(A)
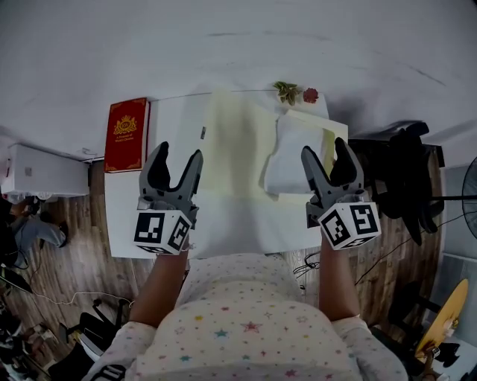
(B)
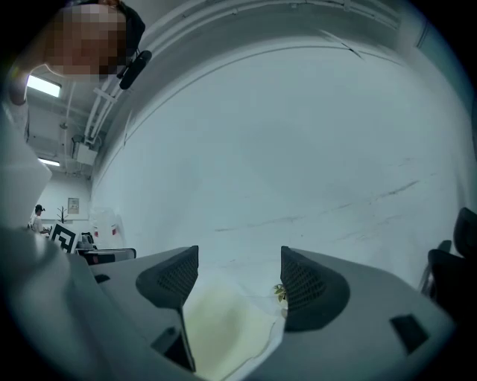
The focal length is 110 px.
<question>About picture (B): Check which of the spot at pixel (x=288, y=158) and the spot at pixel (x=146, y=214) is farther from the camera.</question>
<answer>spot at pixel (x=146, y=214)</answer>
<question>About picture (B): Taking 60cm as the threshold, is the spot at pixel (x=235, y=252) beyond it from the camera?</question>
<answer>No</answer>
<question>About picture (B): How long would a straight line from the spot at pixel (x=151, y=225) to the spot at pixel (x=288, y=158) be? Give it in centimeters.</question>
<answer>83.0</answer>
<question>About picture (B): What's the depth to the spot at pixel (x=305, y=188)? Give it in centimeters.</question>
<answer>34.6</answer>
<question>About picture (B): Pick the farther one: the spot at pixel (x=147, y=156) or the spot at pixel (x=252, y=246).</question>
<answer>spot at pixel (x=147, y=156)</answer>
